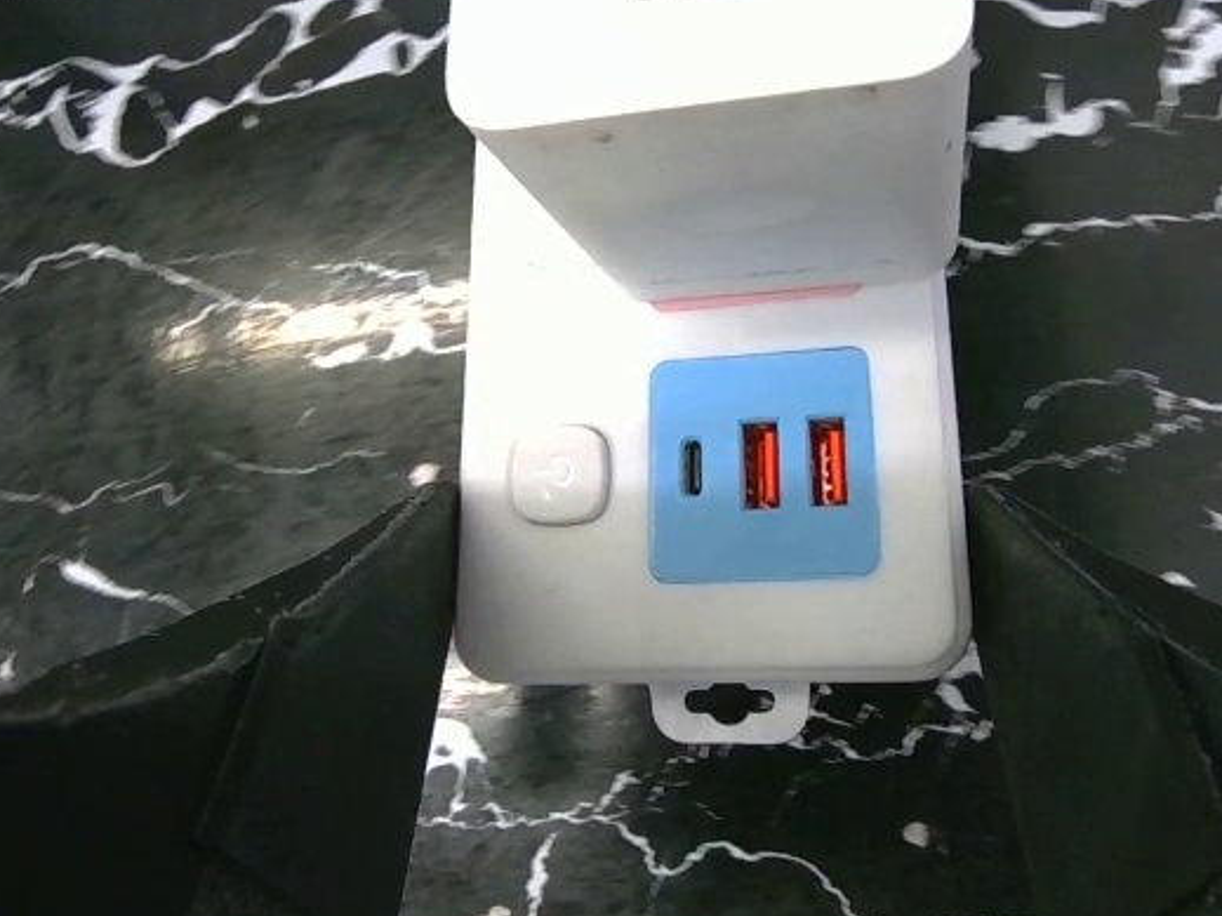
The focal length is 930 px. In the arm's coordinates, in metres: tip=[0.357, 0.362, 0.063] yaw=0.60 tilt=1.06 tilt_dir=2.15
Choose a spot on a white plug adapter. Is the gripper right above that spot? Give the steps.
White plug adapter: pixel (705, 27)
Spot straight below the gripper: (714, 509)
Gap right in the image ~ -0.002 m
Gap up in the image ~ 0.045 m
Image right, in the arm's axes = (cos(yaw), sin(yaw)) = (cos(0.60), sin(0.60)) = (0.825, 0.565)
Image up, in the arm's axes = (-sin(yaw), cos(yaw)) = (-0.565, 0.825)
Move = gap right * image right + gap up * image up = -0.002 * (0.825, 0.565) + 0.045 * (-0.565, 0.825) = (-0.027, 0.036) m
New position = tip + move = (0.357, 0.362) + (-0.027, 0.036) = (0.330, 0.398) m
Distance to move = sqrt((-0.027)**2 + 0.036**2) = 0.045 m
Lined up (within 0.02 m)? 0.045 >= 0.02, so no
